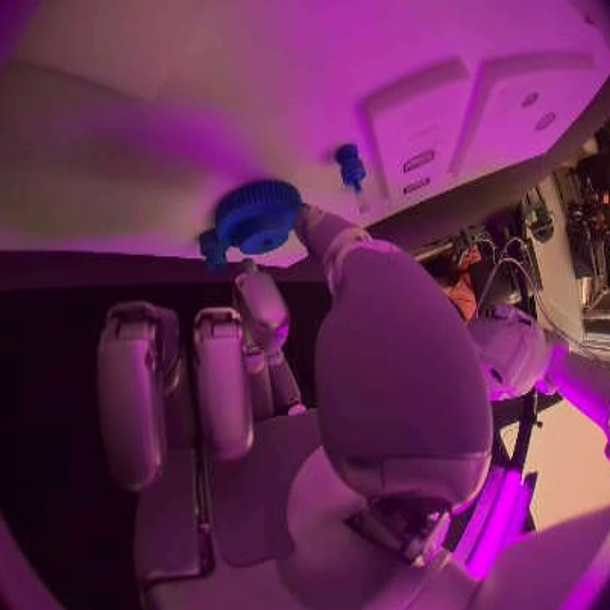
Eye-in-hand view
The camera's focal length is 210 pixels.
From where this photo was taken, how far away is the blue gear near (258,213)?
A. 16 cm
B. 12 cm
B
The blue gear near (258,213) from pixel (226,237), distance?
A. 3 cm
B. 6 cm
C. 11 cm
A
In three-dimensional space, how far apart are pixel (358,126) and pixel (281,111)? Roughly is fine.
4 cm.
How much farther away does pixel (226,237) sit than pixel (281,111)?
A. 13 cm
B. 6 cm
C. 56 cm
D. 27 cm
B
